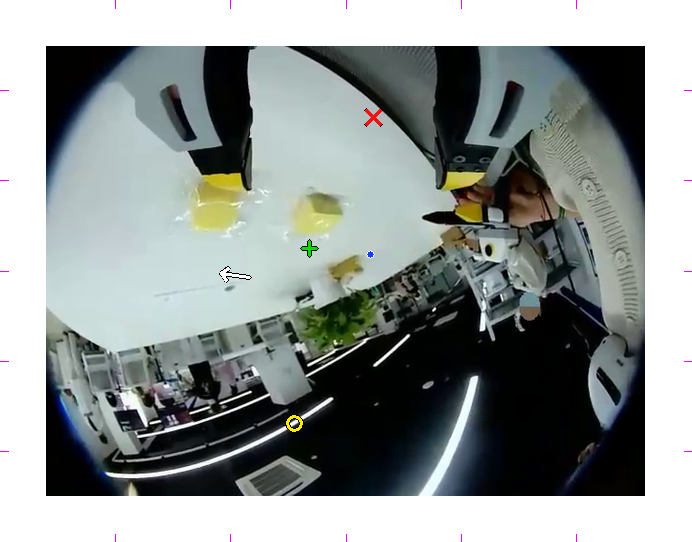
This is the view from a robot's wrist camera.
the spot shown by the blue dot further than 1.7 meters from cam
no
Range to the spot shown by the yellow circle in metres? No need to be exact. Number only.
3.24
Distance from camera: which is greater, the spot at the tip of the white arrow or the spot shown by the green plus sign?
spot shown by the green plus sign
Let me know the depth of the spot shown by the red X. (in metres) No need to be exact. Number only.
0.23
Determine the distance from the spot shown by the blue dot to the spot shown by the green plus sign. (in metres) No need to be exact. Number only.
0.42
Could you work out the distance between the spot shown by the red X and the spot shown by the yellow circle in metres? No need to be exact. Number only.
4.68
